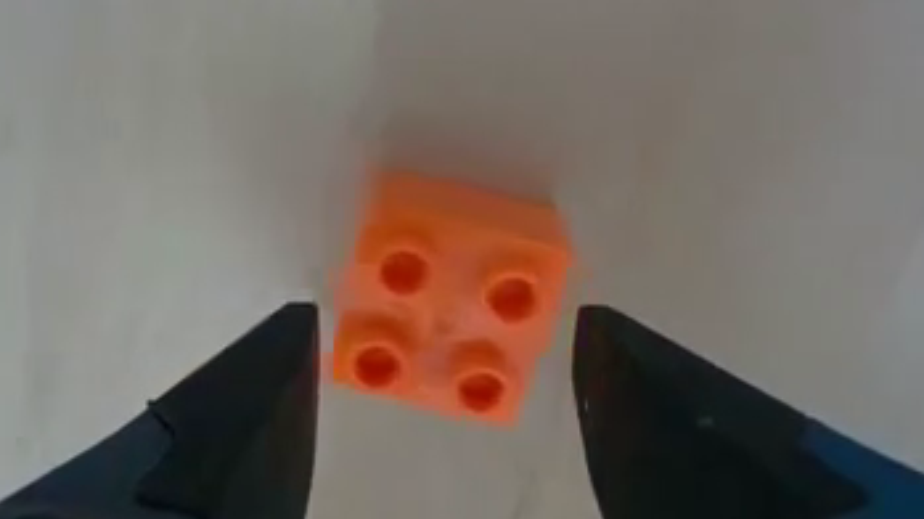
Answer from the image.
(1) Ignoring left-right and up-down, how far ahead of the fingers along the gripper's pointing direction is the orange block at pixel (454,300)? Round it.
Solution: 2 cm
